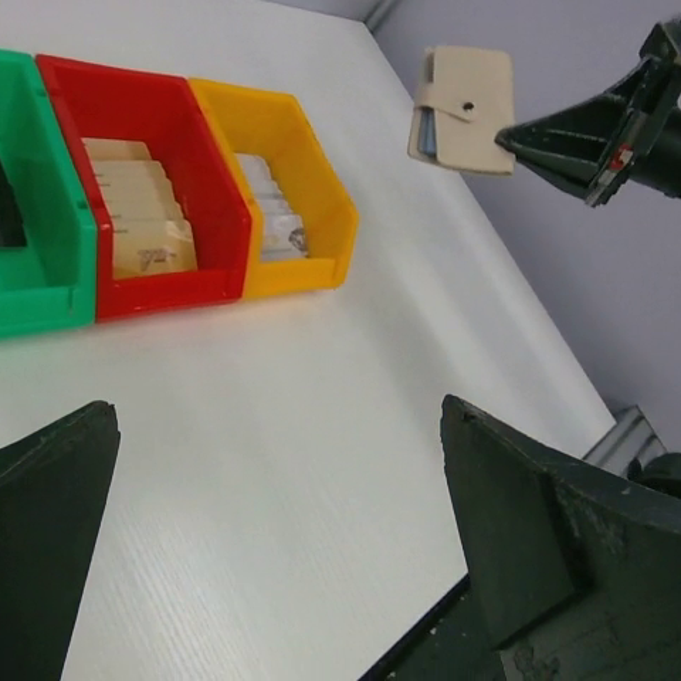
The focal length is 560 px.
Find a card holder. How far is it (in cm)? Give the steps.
Location: (466, 91)
Edge pixels: (414, 103), (514, 114)
Size in the image = √((514 − 414)² + (114 − 103)²) = 101 px
Physical size ≈ 8.2 cm
Distance = focal length × physical size ÷ size in the image = 560 × 8.2 ÷ 101 = 45.5 cm
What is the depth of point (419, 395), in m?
0.54
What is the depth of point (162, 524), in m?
0.35
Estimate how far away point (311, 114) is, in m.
0.66
